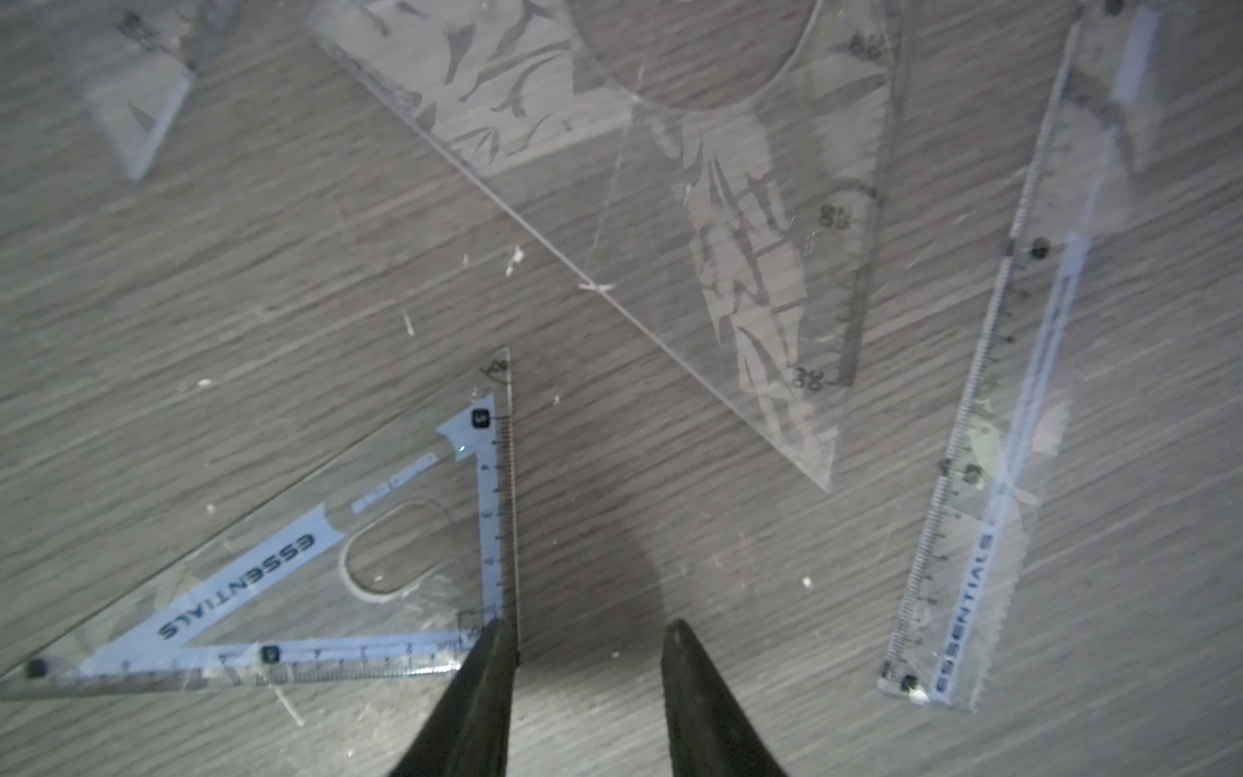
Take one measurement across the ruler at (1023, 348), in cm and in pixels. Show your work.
Physical size ~ 2.3 cm
Opposite edges: (981, 335), (1076, 364)
Apparent size = sqrt((1076 - 981)**2 + (364 - 335)**2) = 99 px
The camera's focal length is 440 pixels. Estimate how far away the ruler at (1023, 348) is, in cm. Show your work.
Distance = focal length * physical size / apparent size = 440 * 2.3 / 99 = 10.2 cm
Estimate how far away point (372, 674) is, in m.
0.098
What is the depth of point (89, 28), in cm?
8.4
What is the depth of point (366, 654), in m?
0.098
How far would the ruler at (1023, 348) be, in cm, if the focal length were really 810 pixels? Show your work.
Distance = focal length * physical size / apparent size = 810 * 2.3 / 99 = 18.8 cm
